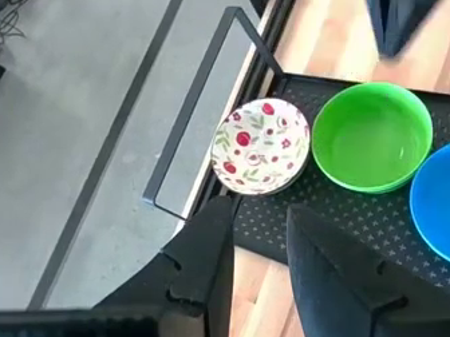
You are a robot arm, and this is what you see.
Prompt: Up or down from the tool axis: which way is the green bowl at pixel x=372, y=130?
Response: Down.

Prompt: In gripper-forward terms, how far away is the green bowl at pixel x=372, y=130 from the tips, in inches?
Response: 14.5 in.

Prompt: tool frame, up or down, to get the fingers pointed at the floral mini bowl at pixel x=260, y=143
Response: Down.

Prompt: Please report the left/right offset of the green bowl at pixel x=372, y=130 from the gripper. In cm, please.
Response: Right 16.0 cm.

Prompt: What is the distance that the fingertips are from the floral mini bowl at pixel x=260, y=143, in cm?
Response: 43.4 cm.

